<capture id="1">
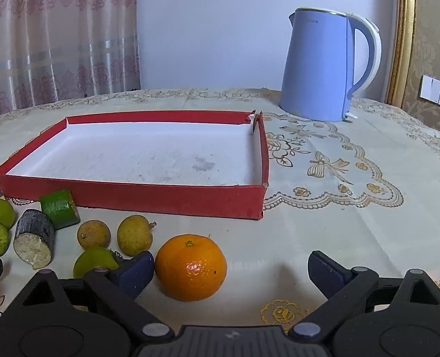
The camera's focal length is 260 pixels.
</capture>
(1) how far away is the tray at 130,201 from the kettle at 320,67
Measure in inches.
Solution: About 15.9 inches
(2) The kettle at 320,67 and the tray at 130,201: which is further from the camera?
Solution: The kettle
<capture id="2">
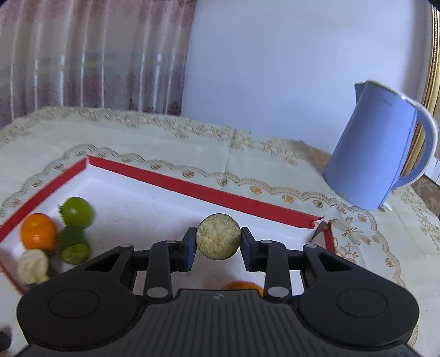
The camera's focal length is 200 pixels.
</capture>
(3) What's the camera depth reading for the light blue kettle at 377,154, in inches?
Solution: About 10.7 inches
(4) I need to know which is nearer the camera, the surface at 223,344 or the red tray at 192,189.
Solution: The surface at 223,344
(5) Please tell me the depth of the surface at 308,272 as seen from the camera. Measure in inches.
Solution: About 2.9 inches
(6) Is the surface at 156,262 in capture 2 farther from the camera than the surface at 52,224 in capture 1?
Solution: No
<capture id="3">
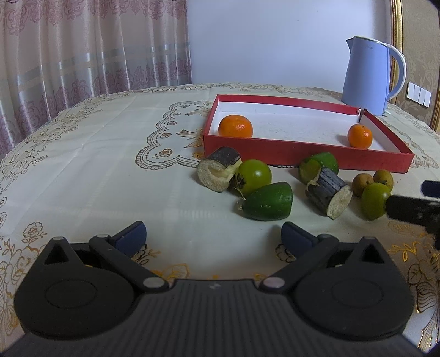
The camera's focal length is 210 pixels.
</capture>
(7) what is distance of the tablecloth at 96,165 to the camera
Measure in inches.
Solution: About 9.2 inches
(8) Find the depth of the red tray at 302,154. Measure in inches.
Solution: About 8.2 inches
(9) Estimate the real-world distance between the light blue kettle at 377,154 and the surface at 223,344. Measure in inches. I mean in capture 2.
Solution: About 14.5 inches
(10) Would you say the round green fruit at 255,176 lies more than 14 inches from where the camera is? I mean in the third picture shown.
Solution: No
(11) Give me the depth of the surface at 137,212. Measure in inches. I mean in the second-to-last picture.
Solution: About 8.3 inches
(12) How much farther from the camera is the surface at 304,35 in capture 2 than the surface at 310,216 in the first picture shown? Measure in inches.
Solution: 18.1 inches
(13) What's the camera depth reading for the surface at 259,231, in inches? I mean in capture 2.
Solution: About 8.6 inches
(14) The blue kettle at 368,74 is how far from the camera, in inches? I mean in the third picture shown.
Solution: About 15.6 inches
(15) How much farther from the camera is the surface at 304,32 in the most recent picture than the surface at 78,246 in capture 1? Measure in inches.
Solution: 25.5 inches
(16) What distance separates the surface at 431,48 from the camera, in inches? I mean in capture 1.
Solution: About 22.8 inches
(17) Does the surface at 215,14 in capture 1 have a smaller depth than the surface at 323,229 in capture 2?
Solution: No
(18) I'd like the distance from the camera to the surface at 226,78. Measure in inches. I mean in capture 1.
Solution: About 43.6 inches
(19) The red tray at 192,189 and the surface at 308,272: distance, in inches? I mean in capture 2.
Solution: About 6.5 inches
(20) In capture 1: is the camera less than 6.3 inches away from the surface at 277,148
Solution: No
